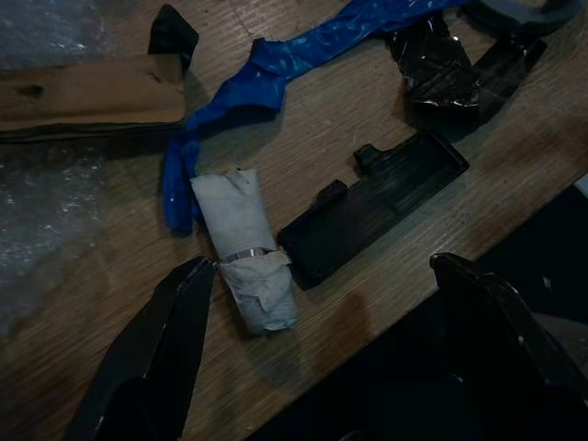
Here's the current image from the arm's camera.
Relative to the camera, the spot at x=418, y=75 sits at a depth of 0.173 m.
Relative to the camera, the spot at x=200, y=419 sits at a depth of 0.136 m.
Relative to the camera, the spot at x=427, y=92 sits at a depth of 0.167 m.
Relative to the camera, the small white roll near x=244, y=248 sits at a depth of 0.135 m.
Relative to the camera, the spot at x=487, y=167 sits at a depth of 0.166 m.
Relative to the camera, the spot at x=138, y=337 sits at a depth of 0.070 m.
